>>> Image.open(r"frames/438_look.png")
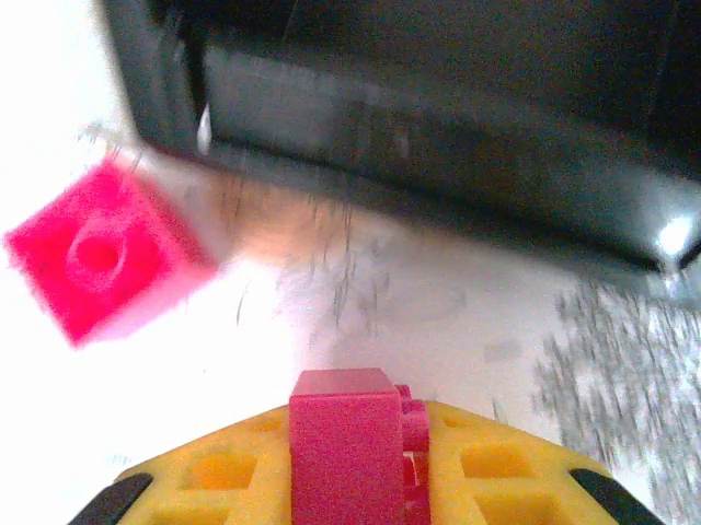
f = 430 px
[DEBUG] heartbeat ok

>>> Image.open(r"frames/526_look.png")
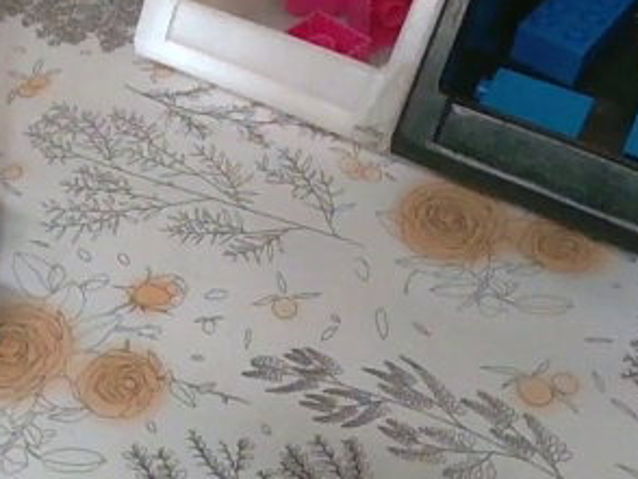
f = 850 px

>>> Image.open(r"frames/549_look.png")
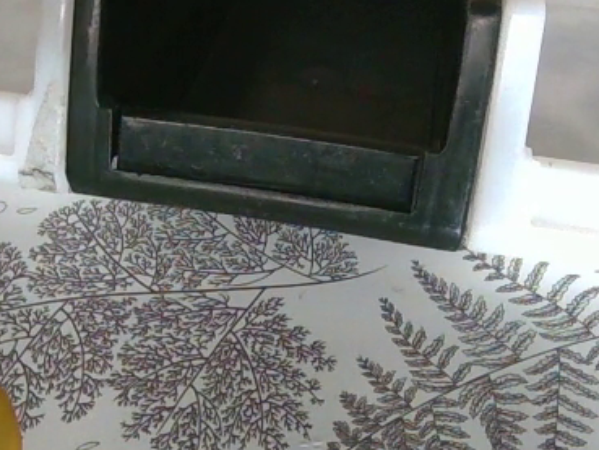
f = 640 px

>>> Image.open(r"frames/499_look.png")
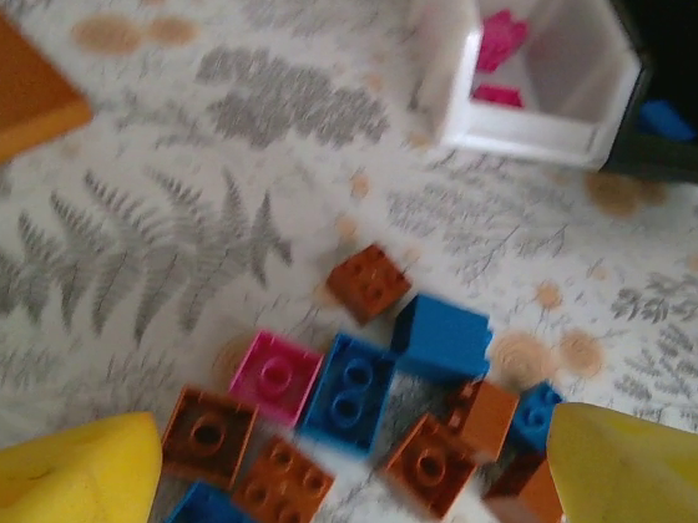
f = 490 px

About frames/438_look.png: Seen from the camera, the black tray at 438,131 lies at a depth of 7.3 cm.
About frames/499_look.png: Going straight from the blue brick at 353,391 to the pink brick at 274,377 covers 3.6 cm.
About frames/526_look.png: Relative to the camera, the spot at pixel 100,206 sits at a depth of 33.6 cm.
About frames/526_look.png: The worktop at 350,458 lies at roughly 27.5 cm from the camera.
